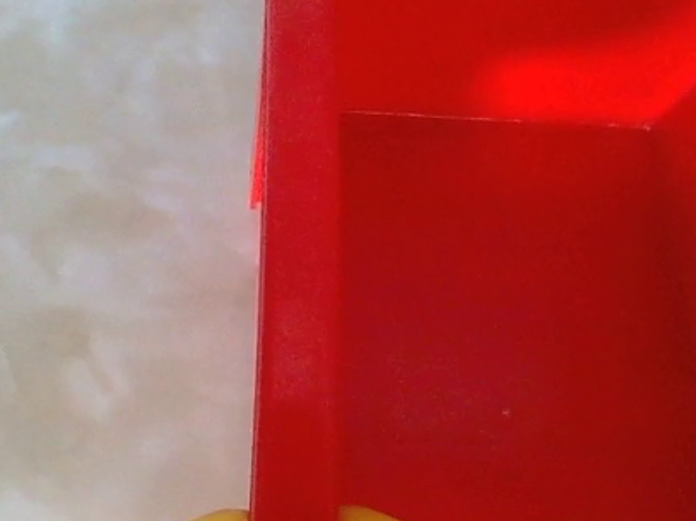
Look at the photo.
pixel column 368, row 45 observed depth ... 16 centimeters
depth at pixel column 240, row 494 ... 15 centimeters
pixel column 496, row 217 depth value ... 17 centimeters
pixel column 601, row 380 z-depth ... 16 centimeters
pixel column 423, row 89 / pixel column 601, row 380 distance ... 8 centimeters
pixel column 170, row 400 camera depth ... 15 centimeters
pixel column 423, row 89 range from camera ... 17 centimeters
